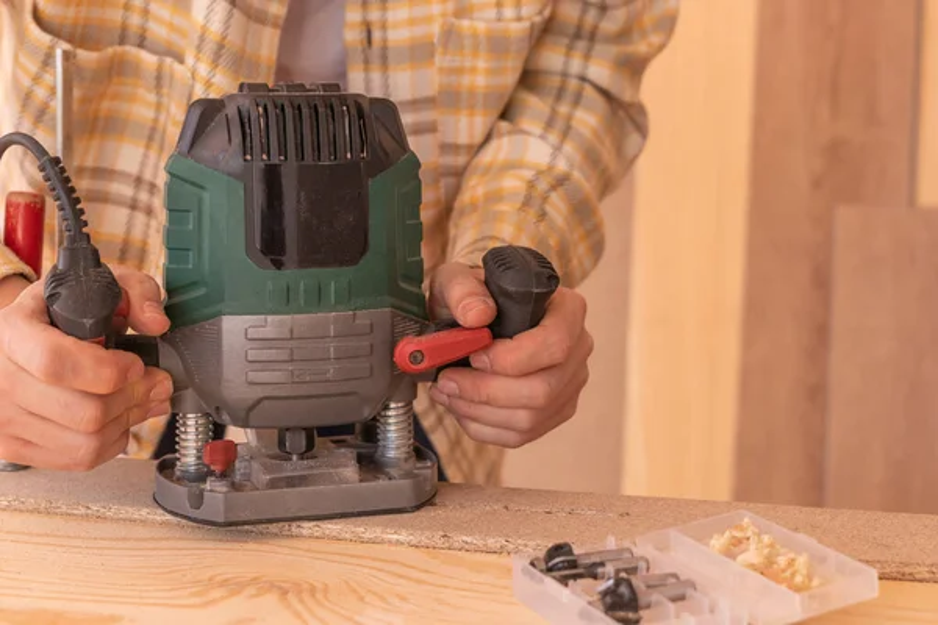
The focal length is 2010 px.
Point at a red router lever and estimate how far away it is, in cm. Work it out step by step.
Pixel: (440, 349)
Opposite edges: (394, 360), (491, 335)
Span in the image = √((491 - 394)² + (360 - 335)²) = 100 px
Real span ≈ 5.7 cm
Distance from the camera = focal length × real span / span in the image = 2010 × 5.7 / 100 = 114.6 cm
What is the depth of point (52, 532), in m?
1.130
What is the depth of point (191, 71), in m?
1.372
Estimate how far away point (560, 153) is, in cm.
144.2
